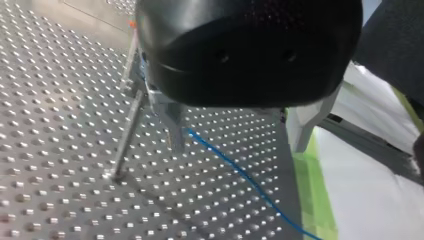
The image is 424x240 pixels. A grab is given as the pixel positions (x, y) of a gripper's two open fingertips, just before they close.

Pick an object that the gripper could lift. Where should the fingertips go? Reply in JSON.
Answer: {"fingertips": [[206, 158], [216, 145]]}

